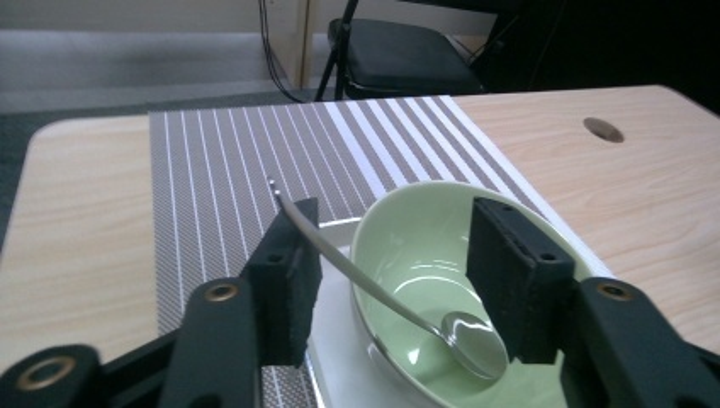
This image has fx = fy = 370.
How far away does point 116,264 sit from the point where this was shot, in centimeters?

20.7 cm

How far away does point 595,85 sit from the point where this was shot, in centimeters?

129.7 cm

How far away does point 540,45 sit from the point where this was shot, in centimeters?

140.6 cm

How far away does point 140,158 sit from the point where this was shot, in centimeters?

26.5 cm

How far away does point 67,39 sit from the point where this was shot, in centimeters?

144.6 cm

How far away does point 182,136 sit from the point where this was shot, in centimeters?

29.0 cm

